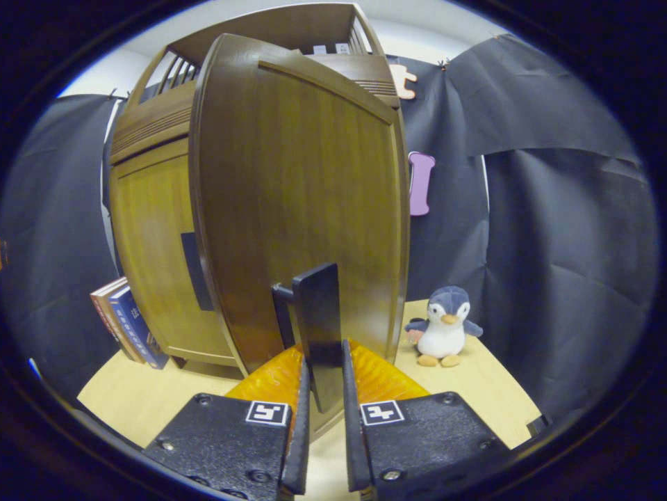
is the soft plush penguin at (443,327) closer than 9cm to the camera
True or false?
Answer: False
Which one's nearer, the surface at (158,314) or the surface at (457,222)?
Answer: The nearer one is the surface at (158,314).
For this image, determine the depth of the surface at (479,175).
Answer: About 22.6cm from the camera.
